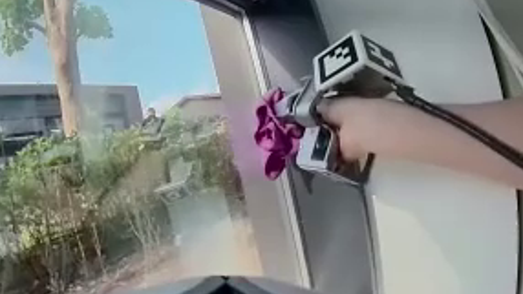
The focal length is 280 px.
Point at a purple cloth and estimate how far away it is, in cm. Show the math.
Position in the image: (278, 137)
Edge pixels: (267, 96), (286, 161)
Size in the image = sqrt((286 - 267)^2 + (161 - 96)^2) = 68 px
Physical size ≈ 10.7 cm
Depth = focal length * physical size / size in the image = 280 * 10.7 / 68 = 44.1 cm
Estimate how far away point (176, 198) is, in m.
0.364
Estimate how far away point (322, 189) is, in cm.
45.8
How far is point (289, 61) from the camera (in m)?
0.464
